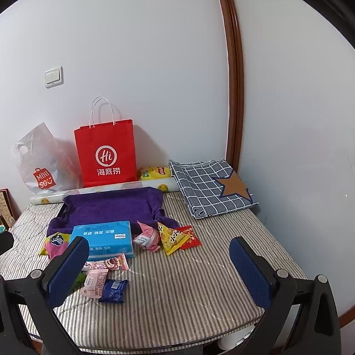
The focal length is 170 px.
Tell me which of the spot at (200, 113) and the striped mattress near (189, 284) sits nearer to the lens. Reply in plain English.

For the spot at (200, 113) versus the striped mattress near (189, 284), closer to the camera is the striped mattress near (189, 284).

What's the camera's distance to the spot at (279, 209)? (Unit: cm) Reply in plain English.

The estimated depth of the spot at (279, 209) from the camera is 54.2 centimeters.

Could you work out the distance between the striped mattress near (189, 284) and the spot at (227, 82)? (Unit: cm) Reply in plain English.

From the striped mattress near (189, 284) to the spot at (227, 82) it is 79.7 centimeters.

does the spot at (227, 82) sit further than 43 centimeters away from the lens
True or false?

True.

How do the spot at (107, 258) and the spot at (57, 80) compare, which is closer to the camera? Reply in plain English.

Of the spot at (107, 258) and the spot at (57, 80), the one in front from the camera's view is the spot at (107, 258).

Give me the depth of the spot at (171, 200). (Unit: cm) Reply in plain English.

The estimated depth of the spot at (171, 200) from the camera is 61.3 centimeters.

camera to the spot at (158, 282) distance pls
(Unit: cm) Reply in plain English.

The distance between the camera and the spot at (158, 282) comes out to 30.4 centimeters.

